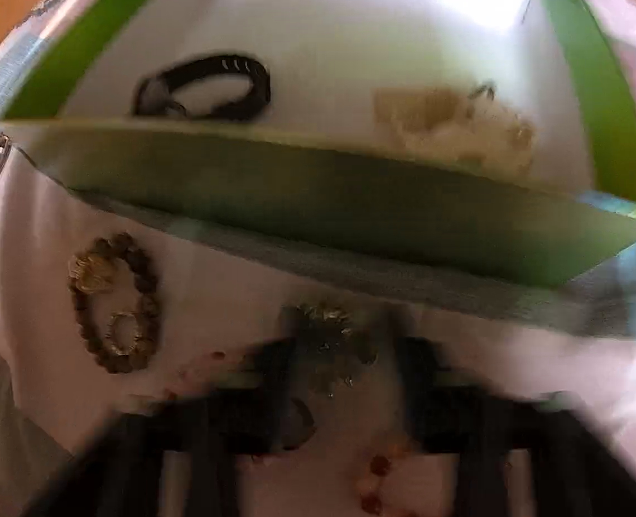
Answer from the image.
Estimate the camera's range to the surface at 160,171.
10.8 cm
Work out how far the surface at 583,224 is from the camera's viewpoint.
7.0 cm
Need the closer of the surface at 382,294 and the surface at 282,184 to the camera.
the surface at 282,184
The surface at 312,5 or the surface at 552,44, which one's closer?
the surface at 552,44
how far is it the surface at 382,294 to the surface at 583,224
7.5 cm
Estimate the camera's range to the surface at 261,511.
10.9 cm
